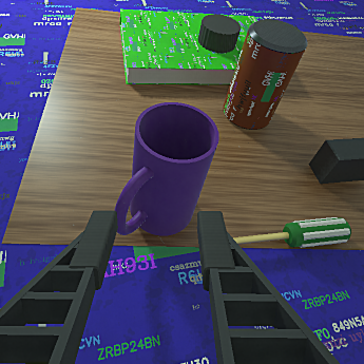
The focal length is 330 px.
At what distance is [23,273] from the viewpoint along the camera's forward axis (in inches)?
11.10

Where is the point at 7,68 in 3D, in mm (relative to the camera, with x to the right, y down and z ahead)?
(-238, -156, 427)

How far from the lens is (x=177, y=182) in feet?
0.82

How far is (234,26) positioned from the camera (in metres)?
0.47

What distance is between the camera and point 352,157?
35.8cm

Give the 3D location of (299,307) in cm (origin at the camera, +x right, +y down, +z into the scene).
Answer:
(10.2, 10.7, 30.4)

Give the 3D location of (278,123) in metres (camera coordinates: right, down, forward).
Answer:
(0.130, -0.082, 0.444)

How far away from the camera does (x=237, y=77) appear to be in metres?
0.38

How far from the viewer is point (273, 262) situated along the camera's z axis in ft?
1.07

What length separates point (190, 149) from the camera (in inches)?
11.91

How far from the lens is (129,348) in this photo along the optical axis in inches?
10.40

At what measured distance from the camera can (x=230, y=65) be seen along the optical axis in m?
0.46
